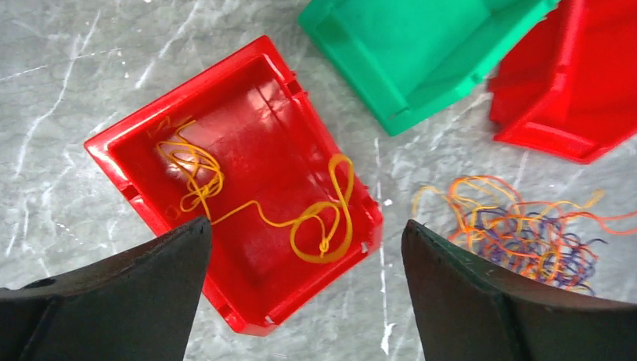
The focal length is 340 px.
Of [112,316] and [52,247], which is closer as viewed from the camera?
[112,316]

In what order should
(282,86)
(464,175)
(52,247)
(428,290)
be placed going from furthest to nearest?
(464,175) > (52,247) > (282,86) > (428,290)

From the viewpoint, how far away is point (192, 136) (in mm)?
263

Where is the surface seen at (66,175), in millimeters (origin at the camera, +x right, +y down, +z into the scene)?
(-183, -4, 245)

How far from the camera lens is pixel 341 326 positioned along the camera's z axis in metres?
0.314

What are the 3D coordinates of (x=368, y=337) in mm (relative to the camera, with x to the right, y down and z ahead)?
(48, 151, 323)

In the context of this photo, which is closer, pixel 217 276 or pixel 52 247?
pixel 217 276

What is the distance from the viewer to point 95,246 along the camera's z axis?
253mm

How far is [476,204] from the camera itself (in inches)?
13.58

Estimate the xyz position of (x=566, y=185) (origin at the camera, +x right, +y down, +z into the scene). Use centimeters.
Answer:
(28.1, 0.6, 37.7)

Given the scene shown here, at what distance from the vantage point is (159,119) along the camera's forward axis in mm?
189

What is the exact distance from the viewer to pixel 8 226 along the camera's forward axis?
0.238 metres

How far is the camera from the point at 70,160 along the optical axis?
0.245 meters

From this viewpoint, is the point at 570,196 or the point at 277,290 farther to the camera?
the point at 570,196

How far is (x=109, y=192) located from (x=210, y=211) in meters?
0.075

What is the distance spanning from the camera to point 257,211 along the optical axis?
0.283 metres

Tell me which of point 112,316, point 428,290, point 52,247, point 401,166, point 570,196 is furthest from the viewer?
point 570,196

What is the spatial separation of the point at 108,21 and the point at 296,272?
0.235 metres

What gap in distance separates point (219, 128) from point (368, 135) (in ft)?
0.427

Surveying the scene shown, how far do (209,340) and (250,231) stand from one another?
0.322ft

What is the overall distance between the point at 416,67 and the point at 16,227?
34.3 centimetres

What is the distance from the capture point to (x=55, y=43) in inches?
9.34

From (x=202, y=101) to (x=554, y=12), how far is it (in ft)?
0.960
